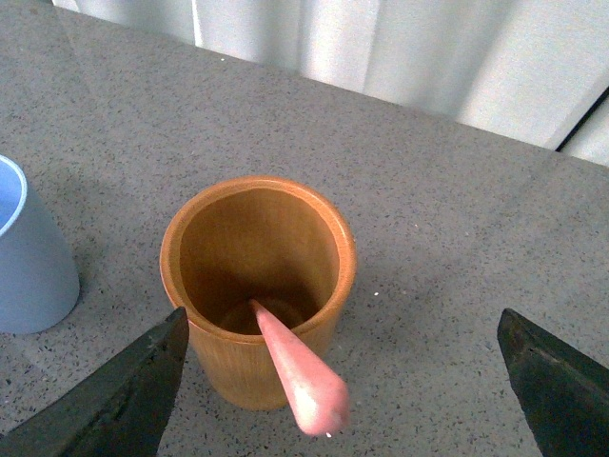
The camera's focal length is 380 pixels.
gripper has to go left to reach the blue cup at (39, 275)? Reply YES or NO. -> YES
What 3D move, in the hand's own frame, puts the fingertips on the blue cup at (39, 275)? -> 0.154 m left, then 0.053 m down, then 0.090 m forward
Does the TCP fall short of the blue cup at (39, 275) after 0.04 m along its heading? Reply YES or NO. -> YES
